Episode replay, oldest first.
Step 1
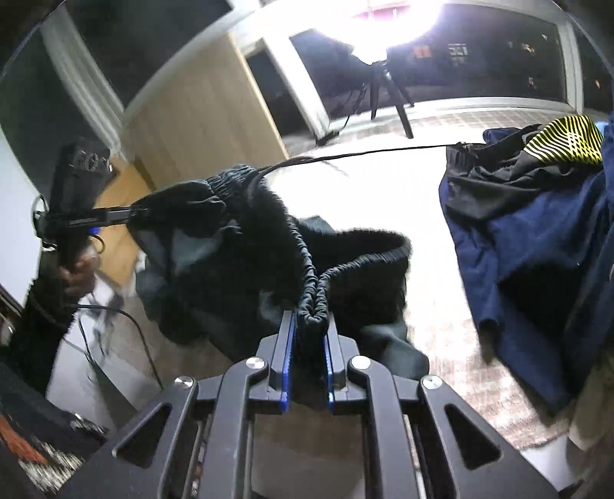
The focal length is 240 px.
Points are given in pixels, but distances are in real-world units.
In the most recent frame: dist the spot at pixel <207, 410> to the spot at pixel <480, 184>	19 centimetres
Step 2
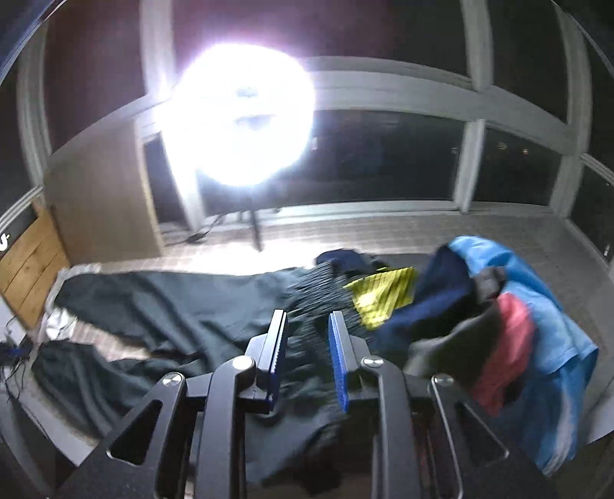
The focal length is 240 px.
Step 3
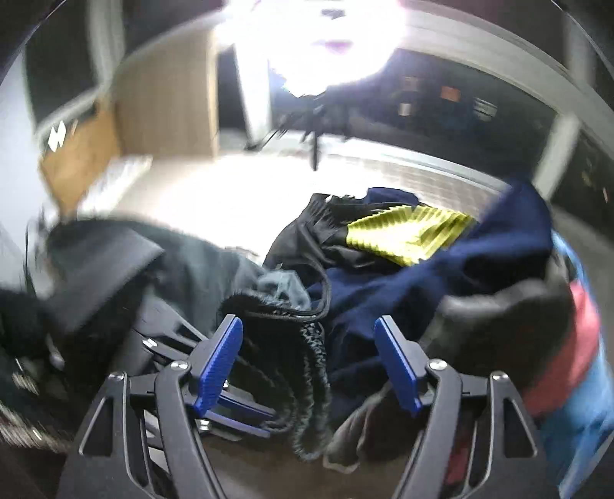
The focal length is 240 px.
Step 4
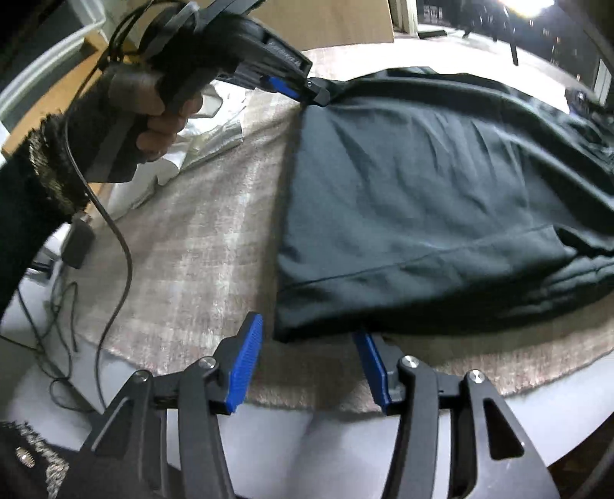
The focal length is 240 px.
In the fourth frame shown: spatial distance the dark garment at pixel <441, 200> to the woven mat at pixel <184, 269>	21 centimetres
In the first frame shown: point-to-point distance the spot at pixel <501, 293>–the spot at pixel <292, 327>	12 centimetres
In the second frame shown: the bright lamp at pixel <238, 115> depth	43 centimetres
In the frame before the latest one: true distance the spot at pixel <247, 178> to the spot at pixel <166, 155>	48 centimetres
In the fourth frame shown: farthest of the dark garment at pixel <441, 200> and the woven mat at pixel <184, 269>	the woven mat
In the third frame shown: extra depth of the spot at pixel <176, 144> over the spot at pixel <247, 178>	13 centimetres
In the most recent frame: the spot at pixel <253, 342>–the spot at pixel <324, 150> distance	16 centimetres
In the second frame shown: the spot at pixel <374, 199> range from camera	67 centimetres
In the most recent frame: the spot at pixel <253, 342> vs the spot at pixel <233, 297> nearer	the spot at pixel <253, 342>
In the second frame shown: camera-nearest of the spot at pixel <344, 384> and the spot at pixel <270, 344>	the spot at pixel <344, 384>
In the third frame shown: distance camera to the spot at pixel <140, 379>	6 centimetres
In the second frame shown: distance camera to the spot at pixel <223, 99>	41 centimetres
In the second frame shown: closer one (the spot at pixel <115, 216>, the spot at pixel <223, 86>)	the spot at pixel <223, 86>
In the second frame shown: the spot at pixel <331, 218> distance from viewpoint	67 centimetres
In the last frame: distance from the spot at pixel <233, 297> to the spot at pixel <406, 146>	18 centimetres
